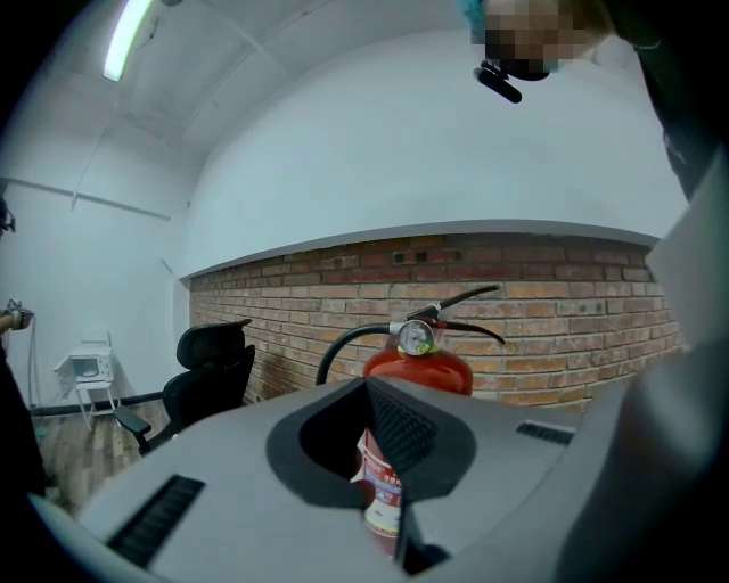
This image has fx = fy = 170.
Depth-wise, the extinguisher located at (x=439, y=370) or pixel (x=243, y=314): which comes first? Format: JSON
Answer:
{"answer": "extinguisher located at (x=439, y=370)"}
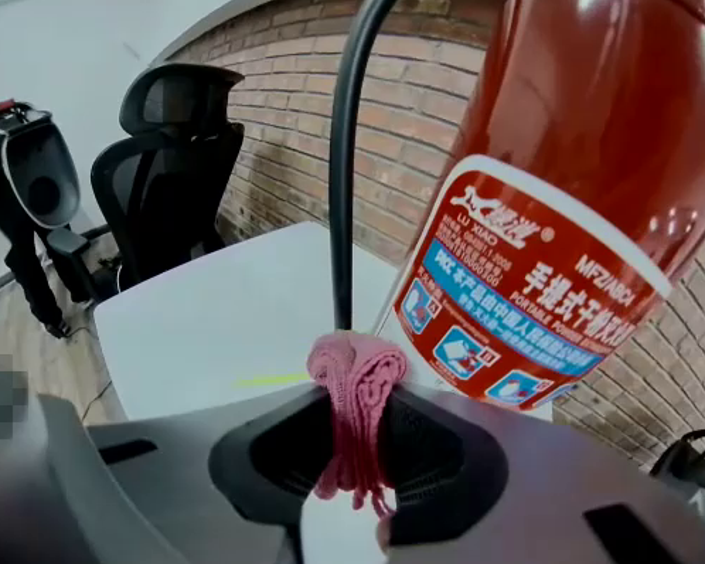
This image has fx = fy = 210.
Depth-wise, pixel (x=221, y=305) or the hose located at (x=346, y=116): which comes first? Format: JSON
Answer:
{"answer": "hose located at (x=346, y=116)"}
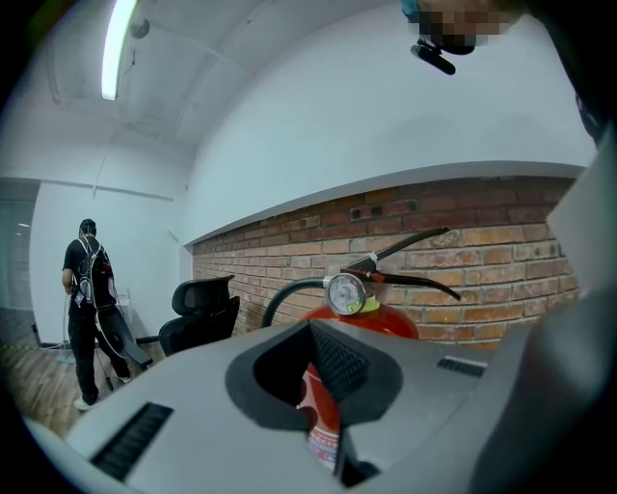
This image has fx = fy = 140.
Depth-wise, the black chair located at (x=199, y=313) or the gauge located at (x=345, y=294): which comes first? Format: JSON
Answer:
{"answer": "gauge"}
